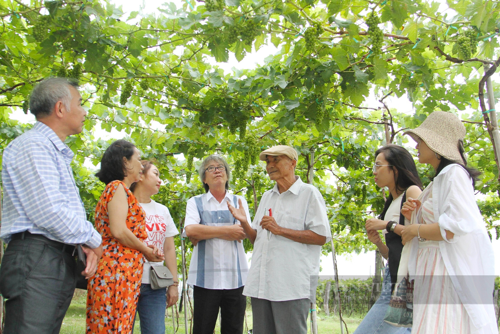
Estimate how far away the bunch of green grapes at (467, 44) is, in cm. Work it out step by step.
Edge pixels: (467, 29), (467, 59)
Actual size ≈ 21.6 cm
Apparent size = 59 - 29 = 30 px
Focal length ≈ 380 px
Depth = focal length · actual size / apparent size = 380 · 21.6 / 30 = 273.6 cm
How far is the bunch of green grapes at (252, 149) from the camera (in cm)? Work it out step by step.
Edge pixels: (247, 134), (255, 163)
Actual size ≈ 35.9 cm
Apparent size = √((255 - 247)² + (163 - 134)²) = 30 px
Depth = focal length · actual size / apparent size = 380 · 35.9 / 30 = 454.7 cm
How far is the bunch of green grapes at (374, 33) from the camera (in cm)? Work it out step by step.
Edge pixels: (371, 13), (381, 52)
Actual size ≈ 28.3 cm
Apparent size = √((381 - 371)² + (52 - 13)²) = 40 px
Depth = focal length · actual size / apparent size = 380 · 28.3 / 40 = 268.9 cm
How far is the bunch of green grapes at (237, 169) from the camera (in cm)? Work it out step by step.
Edge pixels: (235, 160), (236, 183)
Actual size ≈ 32.1 cm
Apparent size = √((236 - 235)² + (183 - 160)²) = 23 px
Depth = focal length · actual size / apparent size = 380 · 32.1 / 23 = 530.3 cm
